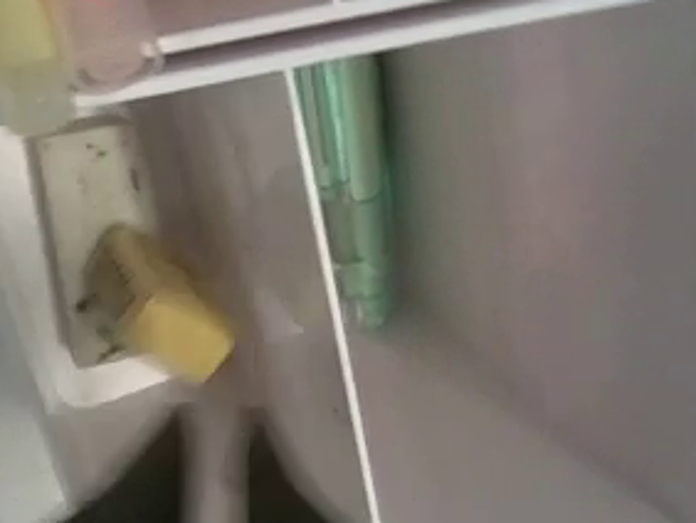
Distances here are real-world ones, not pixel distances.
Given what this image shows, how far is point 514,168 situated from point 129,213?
8.7 cm

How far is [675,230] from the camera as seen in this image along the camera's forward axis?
14.8 centimetres

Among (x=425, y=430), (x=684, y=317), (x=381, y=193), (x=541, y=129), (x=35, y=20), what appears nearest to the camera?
(x=35, y=20)

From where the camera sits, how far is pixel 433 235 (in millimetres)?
227

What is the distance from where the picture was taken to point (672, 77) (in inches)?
5.44

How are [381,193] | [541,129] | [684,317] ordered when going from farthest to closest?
[381,193] → [541,129] → [684,317]

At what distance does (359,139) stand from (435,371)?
0.183ft

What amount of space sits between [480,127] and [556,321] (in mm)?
40

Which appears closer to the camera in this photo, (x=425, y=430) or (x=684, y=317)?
(x=684, y=317)

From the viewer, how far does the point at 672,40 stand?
0.136m

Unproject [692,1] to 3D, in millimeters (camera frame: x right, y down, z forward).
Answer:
(44, -33, 131)

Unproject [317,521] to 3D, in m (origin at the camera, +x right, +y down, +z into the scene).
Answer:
(-0.003, 0.026, 0.096)

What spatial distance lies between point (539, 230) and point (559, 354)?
0.082 feet

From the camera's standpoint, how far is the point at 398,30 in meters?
0.129

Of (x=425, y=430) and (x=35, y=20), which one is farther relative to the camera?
(x=425, y=430)

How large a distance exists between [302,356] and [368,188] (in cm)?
6.5

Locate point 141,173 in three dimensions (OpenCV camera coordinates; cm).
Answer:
(-4.6, -2.0, 21.5)

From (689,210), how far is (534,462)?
2.66 inches

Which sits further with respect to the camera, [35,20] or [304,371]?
[304,371]

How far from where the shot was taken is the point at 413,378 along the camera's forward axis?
22.3 cm

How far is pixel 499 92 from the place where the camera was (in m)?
0.181

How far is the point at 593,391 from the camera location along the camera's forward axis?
0.182 meters

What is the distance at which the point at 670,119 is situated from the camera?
0.141m
